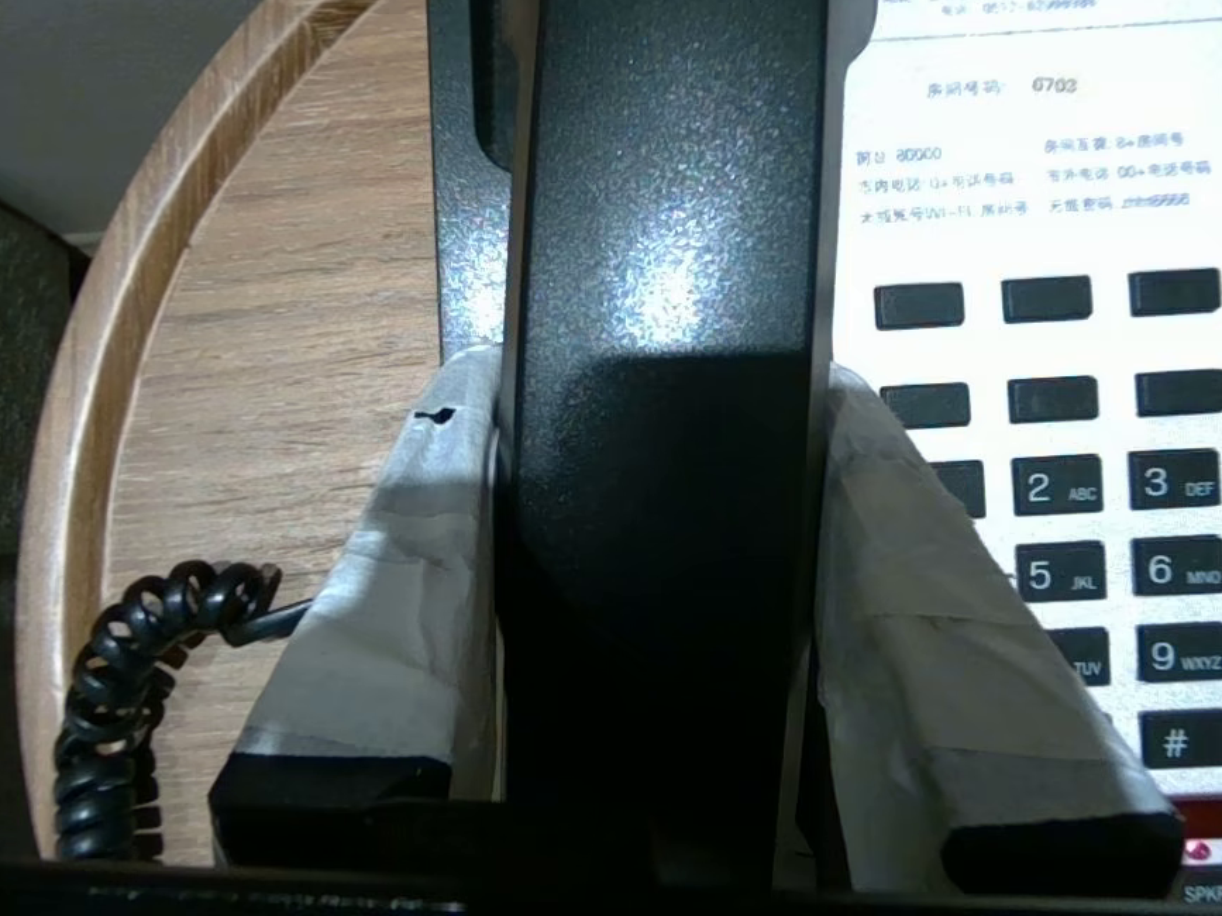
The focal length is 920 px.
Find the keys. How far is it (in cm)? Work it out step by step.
Pixel: (1179, 481)
Edges: (1131, 481), (1219, 476)
Size in pixels = sqrt((1219 - 1131)**2 + (481 - 476)**2) = 88 px
True size ~ 1.5 cm
Distance from the camera = focal length * true size / size in pixels = 920 * 1.5 / 88 = 15.7 cm
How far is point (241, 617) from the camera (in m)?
0.20
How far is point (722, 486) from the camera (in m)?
0.10
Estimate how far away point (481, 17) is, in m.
0.16
